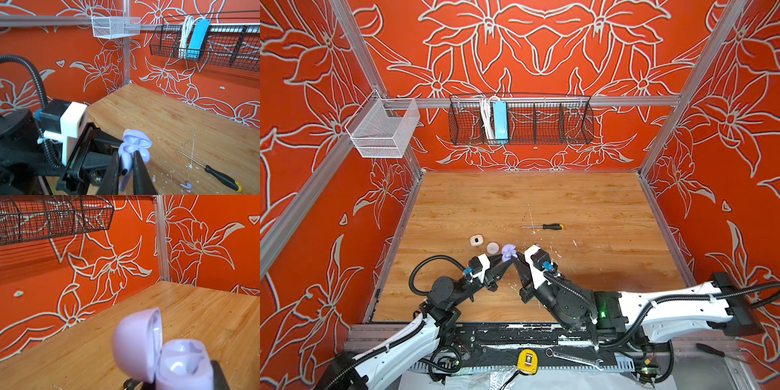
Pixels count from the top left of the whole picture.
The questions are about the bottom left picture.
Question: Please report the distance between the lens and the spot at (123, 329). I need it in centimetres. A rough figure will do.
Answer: 8

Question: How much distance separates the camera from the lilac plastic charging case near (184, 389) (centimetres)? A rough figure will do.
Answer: 6

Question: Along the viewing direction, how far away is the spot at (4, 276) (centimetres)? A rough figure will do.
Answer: 62

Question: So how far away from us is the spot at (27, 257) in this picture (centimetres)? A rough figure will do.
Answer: 64

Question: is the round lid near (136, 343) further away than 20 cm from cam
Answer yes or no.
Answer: No.

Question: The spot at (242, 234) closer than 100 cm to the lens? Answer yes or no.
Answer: Yes.

